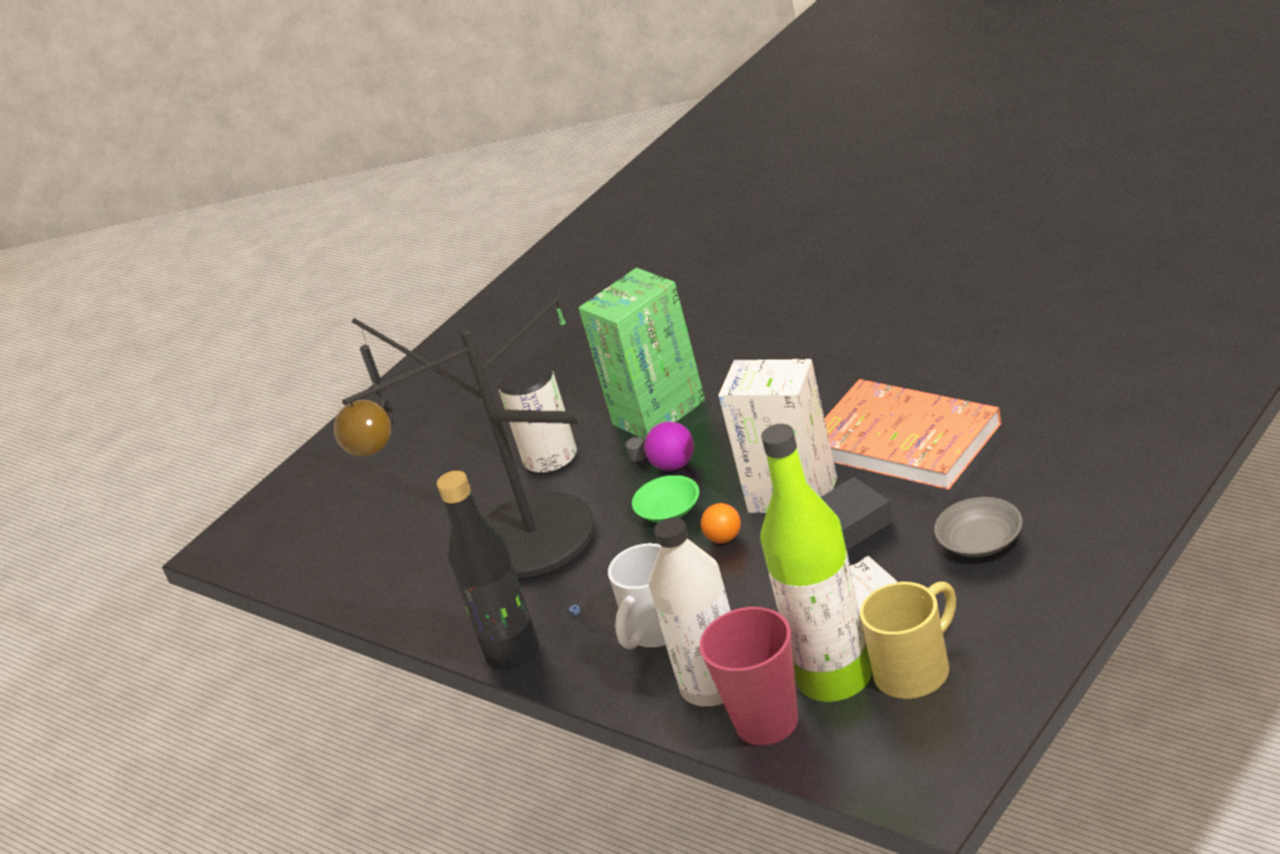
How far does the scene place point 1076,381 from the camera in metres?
2.294

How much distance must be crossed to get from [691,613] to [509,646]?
0.254m

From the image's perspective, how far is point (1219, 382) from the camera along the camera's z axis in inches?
87.92

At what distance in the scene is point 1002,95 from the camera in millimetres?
2876

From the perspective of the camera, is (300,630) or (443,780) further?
(443,780)

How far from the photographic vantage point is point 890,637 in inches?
74.99

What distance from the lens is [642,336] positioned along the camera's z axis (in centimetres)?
232.7

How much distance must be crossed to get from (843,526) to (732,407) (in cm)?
17.2

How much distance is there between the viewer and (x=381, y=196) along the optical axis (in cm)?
466.9

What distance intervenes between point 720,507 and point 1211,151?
90.7 cm

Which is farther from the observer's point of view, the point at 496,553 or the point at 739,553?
the point at 739,553

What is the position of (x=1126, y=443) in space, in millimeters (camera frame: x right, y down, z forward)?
(526, 18, 2185)

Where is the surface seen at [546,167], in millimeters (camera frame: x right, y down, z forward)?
(-213, -591, 4598)

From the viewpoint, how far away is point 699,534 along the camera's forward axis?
87.64 inches

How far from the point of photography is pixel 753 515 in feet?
7.321

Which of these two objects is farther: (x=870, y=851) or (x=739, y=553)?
(x=870, y=851)

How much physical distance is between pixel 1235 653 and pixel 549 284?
1.115 m
